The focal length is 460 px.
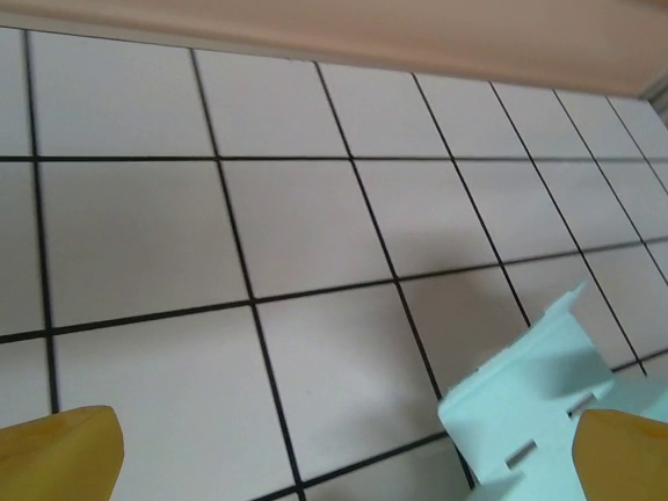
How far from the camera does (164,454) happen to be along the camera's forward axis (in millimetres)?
209

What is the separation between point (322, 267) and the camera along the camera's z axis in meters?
0.290

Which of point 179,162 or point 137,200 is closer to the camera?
point 137,200

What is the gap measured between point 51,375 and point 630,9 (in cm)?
60.8

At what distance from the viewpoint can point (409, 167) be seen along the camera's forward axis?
0.365 meters

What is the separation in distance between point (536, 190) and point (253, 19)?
0.283m

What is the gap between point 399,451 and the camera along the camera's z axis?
0.826 feet

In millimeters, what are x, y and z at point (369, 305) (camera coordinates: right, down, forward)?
(22, 35, 290)

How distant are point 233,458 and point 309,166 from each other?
0.194 meters

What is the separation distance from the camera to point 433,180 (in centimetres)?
36.8

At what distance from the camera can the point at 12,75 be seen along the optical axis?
0.270 m

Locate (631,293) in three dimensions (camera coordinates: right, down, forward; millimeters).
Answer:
(265, 39, 400)

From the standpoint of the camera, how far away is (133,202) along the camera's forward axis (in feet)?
0.861

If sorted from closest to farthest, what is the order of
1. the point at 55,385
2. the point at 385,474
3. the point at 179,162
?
the point at 55,385 → the point at 385,474 → the point at 179,162

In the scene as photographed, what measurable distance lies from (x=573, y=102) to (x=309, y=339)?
1.473ft

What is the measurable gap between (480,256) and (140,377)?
248 mm

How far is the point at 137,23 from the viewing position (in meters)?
0.327

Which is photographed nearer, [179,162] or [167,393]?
[167,393]

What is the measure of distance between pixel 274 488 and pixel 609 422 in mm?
180

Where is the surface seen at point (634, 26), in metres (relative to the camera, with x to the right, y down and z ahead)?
(0.335, -0.250, 0.508)

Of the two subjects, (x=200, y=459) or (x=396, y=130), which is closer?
(x=200, y=459)

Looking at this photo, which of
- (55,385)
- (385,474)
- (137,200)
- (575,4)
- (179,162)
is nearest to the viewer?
(55,385)

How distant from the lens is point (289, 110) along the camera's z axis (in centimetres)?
34.3
